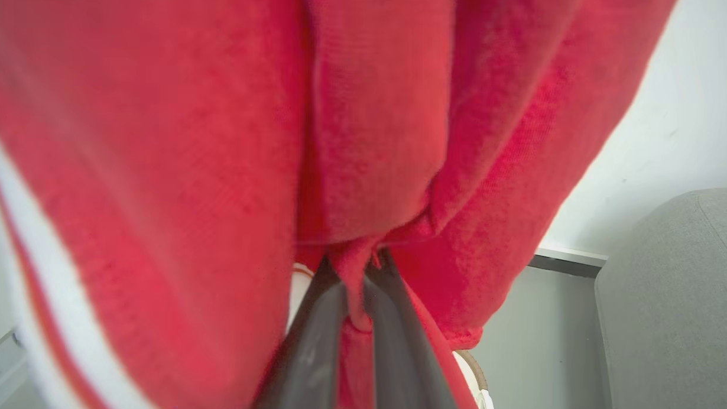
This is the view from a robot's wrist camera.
What depth would a depth sensor at the camera report for pixel (667, 266) in mm? Return JSON.
Answer:
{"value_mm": 316}
What depth would a depth sensor at the camera report for pixel (614, 190) in mm? Return JSON.
Answer:
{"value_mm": 499}
What depth would a depth sensor at the camera report for pixel (596, 212) in mm? Return JSON.
Answer:
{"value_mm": 533}
What depth would a depth sensor at the camera report for pixel (490, 330) in mm? Return JSON.
Answer:
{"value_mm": 535}
What depth would a depth sensor at the camera report for pixel (562, 238) in mm? Return JSON.
Answer:
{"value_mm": 587}
What depth would a depth sensor at the camera report for pixel (610, 375) in mm? Return JSON.
Answer:
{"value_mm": 360}
